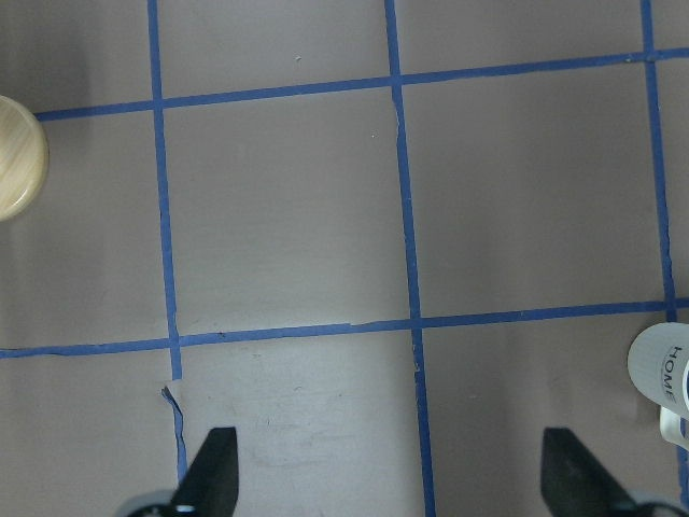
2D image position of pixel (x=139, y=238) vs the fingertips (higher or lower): higher
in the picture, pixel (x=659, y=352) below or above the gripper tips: above
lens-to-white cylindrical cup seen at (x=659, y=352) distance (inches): 16
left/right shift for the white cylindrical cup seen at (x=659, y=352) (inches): 10 to the right
